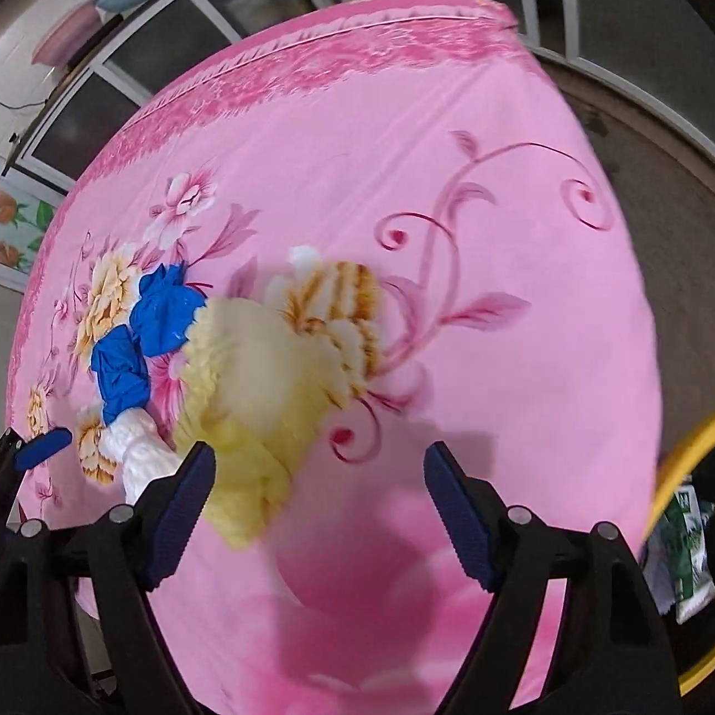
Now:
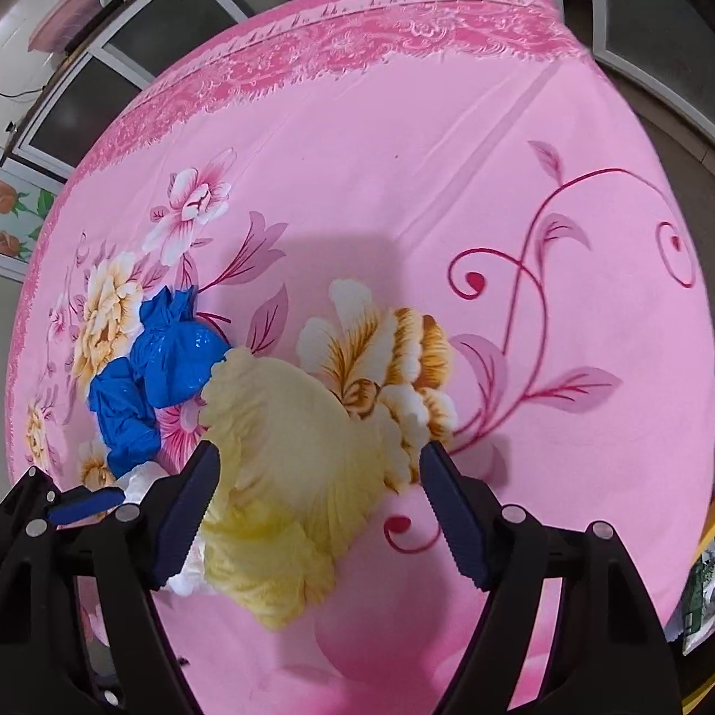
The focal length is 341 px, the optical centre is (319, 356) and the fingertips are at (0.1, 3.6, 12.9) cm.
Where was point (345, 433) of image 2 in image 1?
[297, 360]
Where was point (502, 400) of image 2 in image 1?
[422, 324]
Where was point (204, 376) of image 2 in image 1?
[188, 322]
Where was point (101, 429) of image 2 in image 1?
[99, 386]
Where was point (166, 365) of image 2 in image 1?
[159, 315]
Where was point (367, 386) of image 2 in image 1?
[315, 322]
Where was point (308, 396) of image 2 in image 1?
[268, 329]
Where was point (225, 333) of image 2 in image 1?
[208, 295]
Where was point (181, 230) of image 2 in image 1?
[175, 222]
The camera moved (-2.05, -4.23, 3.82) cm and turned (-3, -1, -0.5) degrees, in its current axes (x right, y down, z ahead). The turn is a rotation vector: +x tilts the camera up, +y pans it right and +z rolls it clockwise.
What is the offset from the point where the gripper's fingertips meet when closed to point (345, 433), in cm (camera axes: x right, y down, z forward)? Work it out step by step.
In image 1: (297, 360)
Lens distortion: small
Without the rotation = (297, 360) rotated by (3, 1, 0.5) degrees = (303, 342)
Shift in y = 342 − 433 = -91 px
Pixels from centre = 342 − 356 = -14 px
Depth = (focal length × move down − pixels from centre × move ahead) / shift = (341 × (-4.23) − (-14) × 3.82) / (-91) = (-1442.43 − (-53.48)) / (-91) = -1388.95 / (-91) = 15.3 cm
Right of the camera = (x − centre x) × depth / focal length = (345 − 319) × 15.3 / 341 = 1.2 cm
Down from the camera = (y − centre y) × depth / focal length = (433 − 356) × 15.3 / 341 = 3.5 cm
From the fingertips = (right, down, depth) − fingertips = (1.2, 3.5, 15.3) − (0.1, 3.6, 12.9) = (1.1, -0.1, 2.4) cm
Would closing now pinch that exact spot? no
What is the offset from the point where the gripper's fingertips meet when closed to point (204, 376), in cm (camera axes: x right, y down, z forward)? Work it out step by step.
In image 1: (188, 322)
Lens distortion: small
Without the rotation = (188, 322) rotated by (3, 1, 0.5) degrees = (194, 303)
Shift in y = 303 − 376 = -73 px
Pixels from centre = 303 − 356 = -53 px
Depth = (focal length × move down − pixels from centre × move ahead) / shift = (341 × (-4.23) − (-53) × 3.82) / (-73) = (-1442.43 − (-202.46)) / (-73) = -1239.97 / (-73) = 17.0 cm
Right of the camera ≈ -6.0 cm
Down from the camera ≈ 1.1 cm
From the fingertips = (right, down, depth) − fingertips = (-6.0, 1.1, 17.0) − (0.1, 3.6, 12.9) = (-6.1, -2.5, 4.1) cm
Would closing now pinch that exact spot? no
